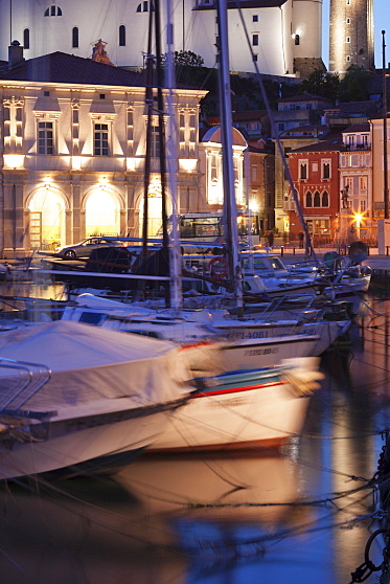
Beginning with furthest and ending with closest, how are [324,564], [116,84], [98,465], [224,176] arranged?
[116,84] → [224,176] → [98,465] → [324,564]

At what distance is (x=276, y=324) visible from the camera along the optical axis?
25.1m

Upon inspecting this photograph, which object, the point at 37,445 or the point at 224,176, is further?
the point at 224,176

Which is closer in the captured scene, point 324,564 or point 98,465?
point 324,564

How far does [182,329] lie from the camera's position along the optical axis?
22.5 m

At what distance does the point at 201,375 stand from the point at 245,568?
18.8 ft

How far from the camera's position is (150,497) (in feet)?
54.4

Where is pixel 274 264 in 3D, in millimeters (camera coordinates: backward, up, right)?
(-41667, 999, 2864)

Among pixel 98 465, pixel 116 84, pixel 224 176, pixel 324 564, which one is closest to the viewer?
pixel 324 564

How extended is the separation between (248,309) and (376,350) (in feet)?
25.0

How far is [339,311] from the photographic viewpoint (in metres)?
35.2

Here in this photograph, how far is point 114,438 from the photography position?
16152mm

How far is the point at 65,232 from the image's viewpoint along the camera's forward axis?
7386 cm

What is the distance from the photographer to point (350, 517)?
15.5 m

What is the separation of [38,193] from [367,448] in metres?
55.3

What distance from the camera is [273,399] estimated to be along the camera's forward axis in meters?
18.8

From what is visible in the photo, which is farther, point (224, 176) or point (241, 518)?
point (224, 176)

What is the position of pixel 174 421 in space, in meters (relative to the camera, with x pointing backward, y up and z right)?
(-17.27, -1.91, -0.31)

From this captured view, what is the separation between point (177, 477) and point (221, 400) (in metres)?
1.43

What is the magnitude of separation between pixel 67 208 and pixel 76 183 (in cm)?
173

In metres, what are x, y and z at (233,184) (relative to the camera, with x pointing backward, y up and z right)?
(-28.30, 2.63, 0.95)

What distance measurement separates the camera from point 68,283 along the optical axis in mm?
39576

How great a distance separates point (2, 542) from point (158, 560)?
2136 millimetres
